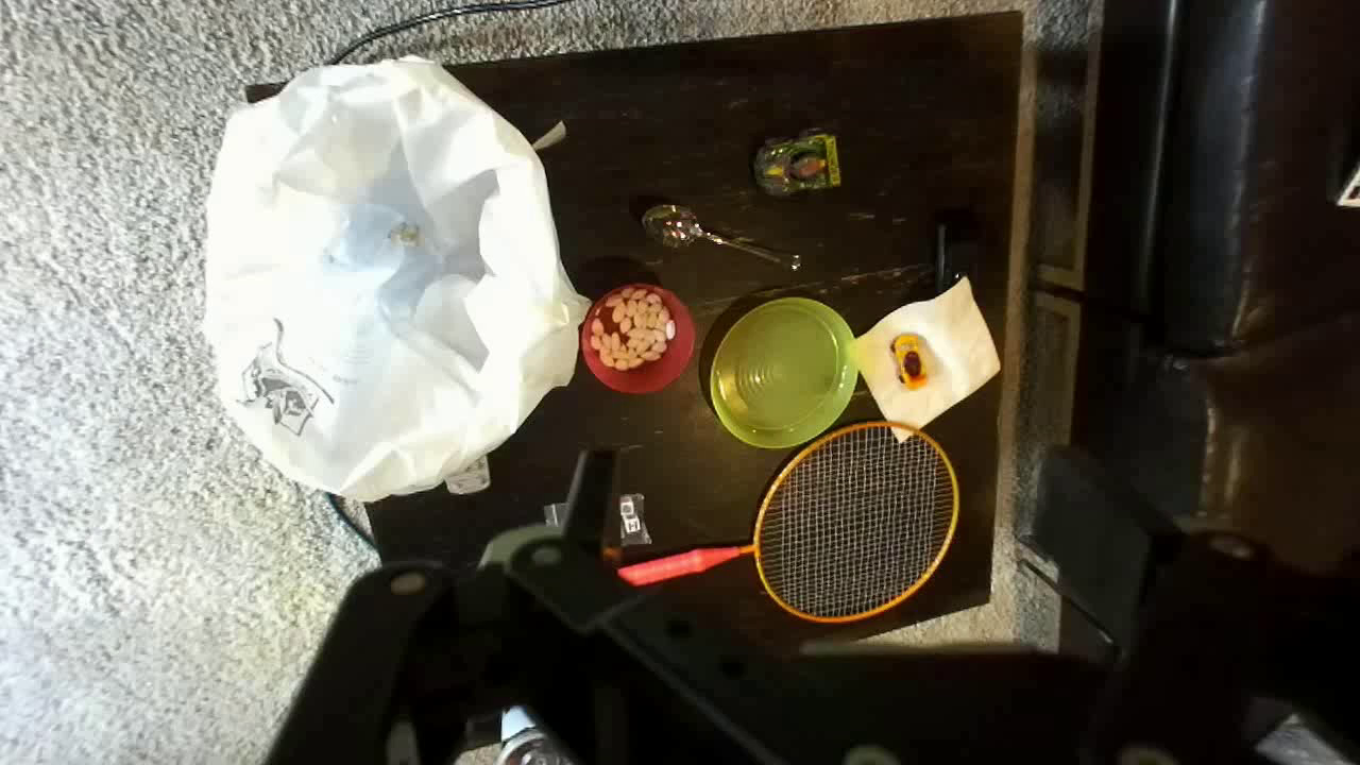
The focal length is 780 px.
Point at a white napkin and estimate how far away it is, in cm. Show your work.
Position in the image: (956, 328)
Edges: (870, 391), (987, 326)
Size in pixels = √((987 − 870)² + (391 − 326)²) = 134 px
Real size ≈ 16.7 cm
Distance = focal length × real size / size in pixels = 780 × 16.7 / 134 = 97.2 cm
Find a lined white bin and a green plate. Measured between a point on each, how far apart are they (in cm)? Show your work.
Lined white bin: at (393, 288), depth ≈ 58.2 cm
Green plate: at (783, 371), depth ≈ 92.0 cm
Difference in the image plane ≈ 33.8 cm
Depth difference = 92.0 − 58.2 = 33.8 cm
Straight-line distance = √(difference in the image plane² + depth difference²) = √(33.8² + 33.8²) = 47.8 cm
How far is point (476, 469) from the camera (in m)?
0.870
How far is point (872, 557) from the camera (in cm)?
104.5
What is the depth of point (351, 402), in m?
0.549
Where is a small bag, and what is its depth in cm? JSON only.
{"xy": [634, 519], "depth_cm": 94.0}
